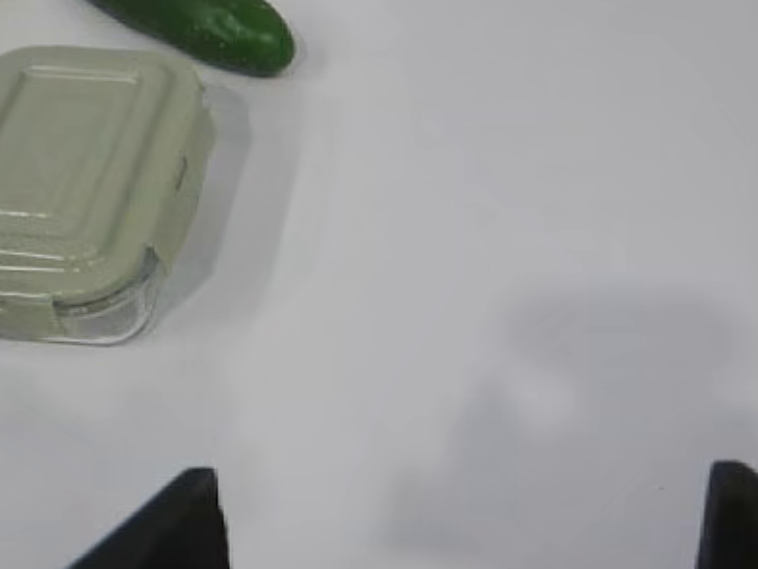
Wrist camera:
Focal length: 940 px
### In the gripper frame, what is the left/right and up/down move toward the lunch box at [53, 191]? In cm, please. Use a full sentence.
The gripper should go 15.8 cm to the left and 3.4 cm down.

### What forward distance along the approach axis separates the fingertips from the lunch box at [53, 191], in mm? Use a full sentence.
Ignoring sideways offset, the lunch box at [53, 191] is ahead of the fingertips along the gripper's axis by 276 mm.

